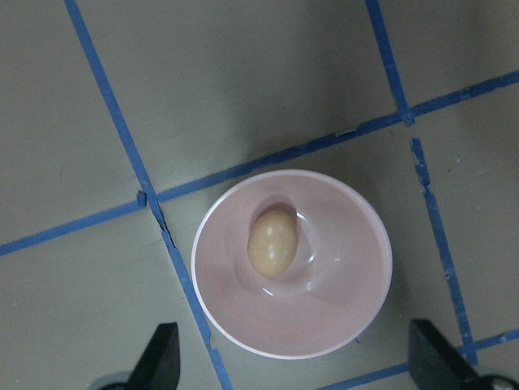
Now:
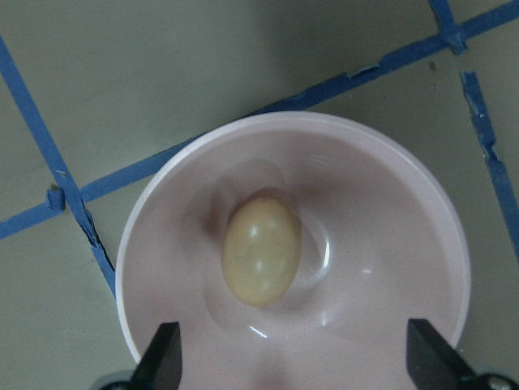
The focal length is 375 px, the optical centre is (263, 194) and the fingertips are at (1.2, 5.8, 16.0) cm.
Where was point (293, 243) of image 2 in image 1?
[293, 240]
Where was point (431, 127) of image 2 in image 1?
[389, 170]
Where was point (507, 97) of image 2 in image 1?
[439, 155]
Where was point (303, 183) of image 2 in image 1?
[301, 202]
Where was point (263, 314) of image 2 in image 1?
[271, 282]
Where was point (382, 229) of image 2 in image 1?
[348, 234]
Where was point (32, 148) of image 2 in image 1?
[128, 166]
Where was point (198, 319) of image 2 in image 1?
[230, 282]
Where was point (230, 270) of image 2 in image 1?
[253, 254]
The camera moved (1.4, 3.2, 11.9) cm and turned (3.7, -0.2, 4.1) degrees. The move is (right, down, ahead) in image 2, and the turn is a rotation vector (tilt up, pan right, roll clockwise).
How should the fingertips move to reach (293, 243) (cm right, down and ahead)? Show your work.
Same point in image 1: (293, 240)
Lens distortion: small
Corrected for the turn = (293, 240) rotated by (-3.7, 0.2, -4.1) degrees = (299, 262)
Disparity in y = 262 − 243 = 19 px
Pixels from centre = 262 − 194 = 68 px
Depth = (focal length × move down − pixels from centre × move ahead) / disparity = (375 × 3.2 − 68 × 11.9) / 19 = (1200 − 809.2) / 19 = 390.8 / 19 = 20.6 cm
Right of the camera = (x − centre x) × depth / focal length = (293 − 263) × 20.6 / 375 = 1.6 cm
Down from the camera = (y − centre y) × depth / focal length = (243 − 194) × 20.6 / 375 = 2.7 cm
Offset = (right, down, depth) − fingertips = (1.6, 2.7, 20.6) − (1.2, 5.8, 16.0) = (0.4, -3.1, 4.6) cm
Is that point where the fingertips would close? no
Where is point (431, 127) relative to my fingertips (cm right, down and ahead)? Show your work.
Same point in image 1: (389, 170)
Lens distortion: small
Corrected for the turn = (389, 170) rotated by (-3.7, 0.2, -4.1) degrees = (389, 185)
Disparity in y = 185 − 127 = 58 px
Pixels from centre = 185 − 194 = -9 px
Depth = (focal length × move down − pixels from centre × move ahead) / disparity = (375 × 3.2 − (-9) × 11.9) / 58 = (1200 − (-107.1)) / 58 = 1307.1 / 58 = 22.5 cm
Right of the camera = (x − centre x) × depth / focal length = (431 − 263) × 22.5 / 375 = 10.1 cm
Down from the camera = (y − centre y) × depth / focal length = (127 − 194) × 22.5 / 375 = -4.0 cm
Offset = (right, down, depth) − fingertips = (10.1, -4.0, 22.5) − (1.2, 5.8, 16.0) = (8.9, -9.8, 6.5) cm
Is that point where the fingertips would close? no
